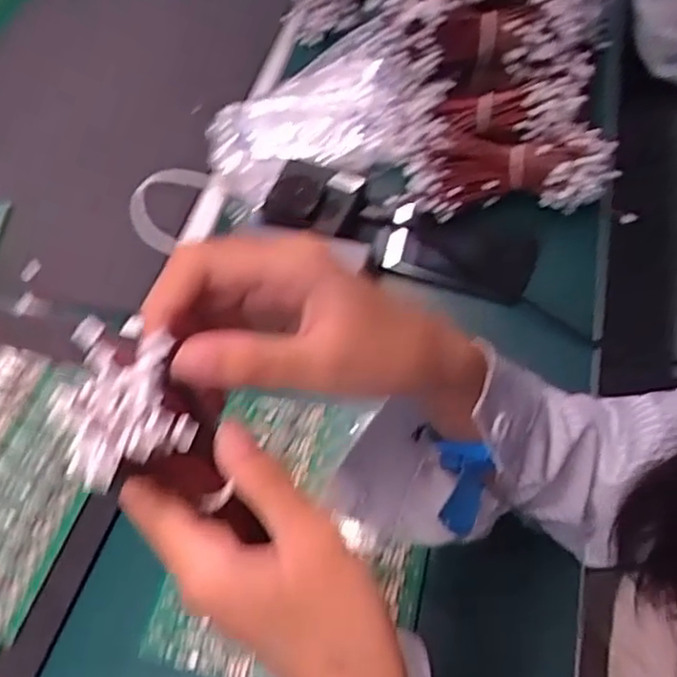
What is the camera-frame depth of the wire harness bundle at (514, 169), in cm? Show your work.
Edges: (414, 186), (616, 172)
True size across the view ≈ 18.1 cm
Apparent size = √((616 − 414)² + (186 − 172)²) = 202 px
Focal length ≈ 710 px
Depth = focal length × true size ÷ apparent size = 710 × 18.1 ÷ 202 = 63.6 cm
